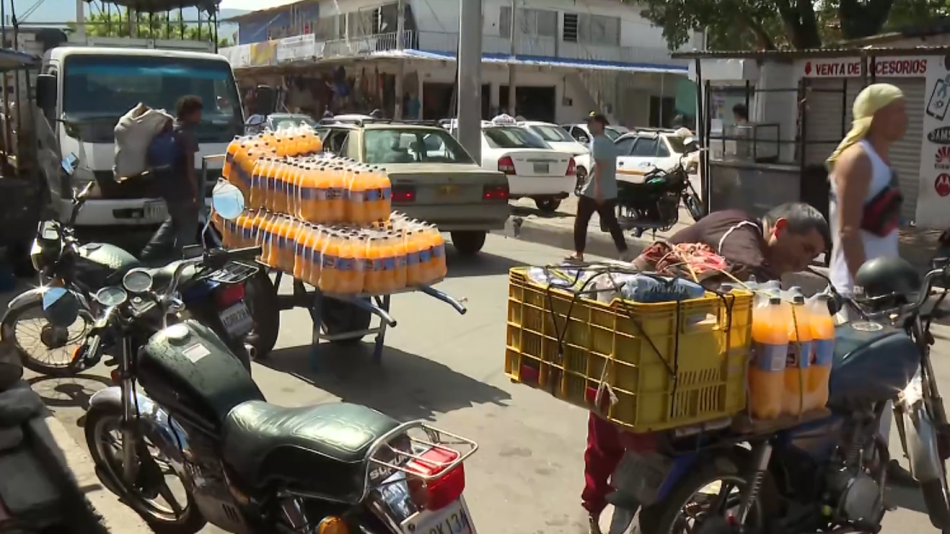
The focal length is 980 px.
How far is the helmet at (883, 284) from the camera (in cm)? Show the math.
Edges: (854, 283), (921, 283)
Physical size ≈ 27.7 cm
Apparent size = 921 - 854 = 67 px
Distance = focal length * physical size / apparent size = 980 * 27.7 / 67 = 405.2 cm
